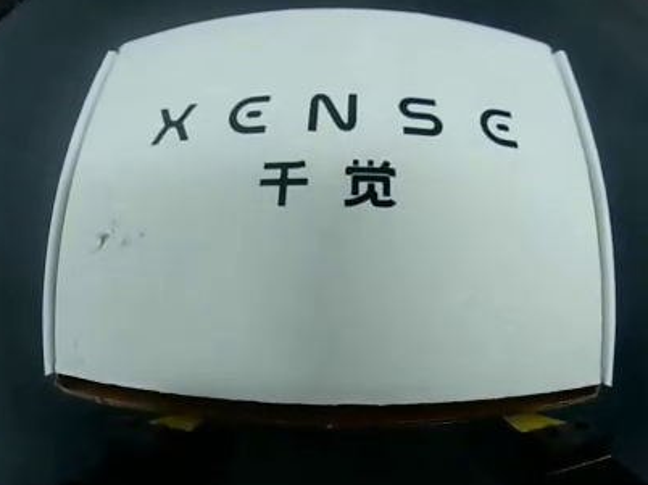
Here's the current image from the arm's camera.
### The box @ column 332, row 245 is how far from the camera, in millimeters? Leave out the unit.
92

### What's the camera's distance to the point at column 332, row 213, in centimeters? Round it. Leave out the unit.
9

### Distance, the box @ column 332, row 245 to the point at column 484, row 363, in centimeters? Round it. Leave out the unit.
5

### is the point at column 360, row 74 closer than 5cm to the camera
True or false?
false

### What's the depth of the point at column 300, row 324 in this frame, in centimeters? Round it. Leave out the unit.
9

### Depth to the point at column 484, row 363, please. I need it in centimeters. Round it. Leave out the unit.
8

